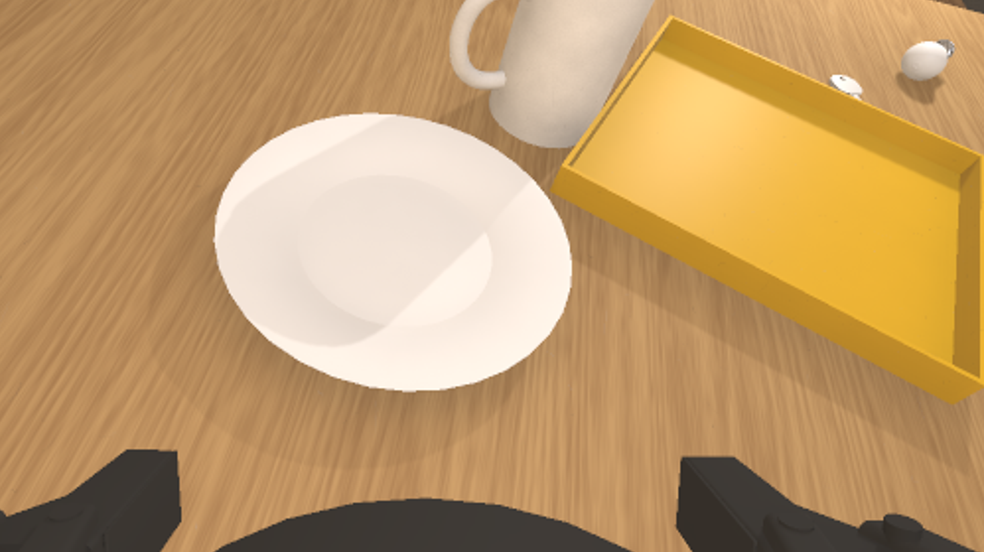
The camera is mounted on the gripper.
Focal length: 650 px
shift to point the jaws at the mug at [561, 32] ... Right: 6.6 cm and up: 12.4 cm
Wrist-cam up/down from the gripper's centerline toward the plate at [393, 253] ... Up
fingers to the mug at [561, 32] forward along the gripper's axis ... 23.0 cm
fingertip-to-tray at [797, 202] displacement ... Right: 21.7 cm, up: 3.6 cm and forward: 27.5 cm
TCP lateral offset to the plate at [393, 253] ... Left: 1.6 cm
